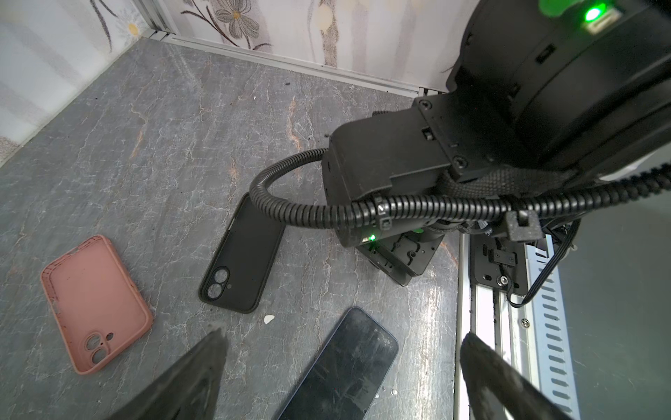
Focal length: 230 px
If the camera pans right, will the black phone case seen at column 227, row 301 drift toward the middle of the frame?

no

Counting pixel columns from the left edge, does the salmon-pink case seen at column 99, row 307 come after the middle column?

no

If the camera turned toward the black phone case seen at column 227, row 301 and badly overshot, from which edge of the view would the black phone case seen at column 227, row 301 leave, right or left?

right

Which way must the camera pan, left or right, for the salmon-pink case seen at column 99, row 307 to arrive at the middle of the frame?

left

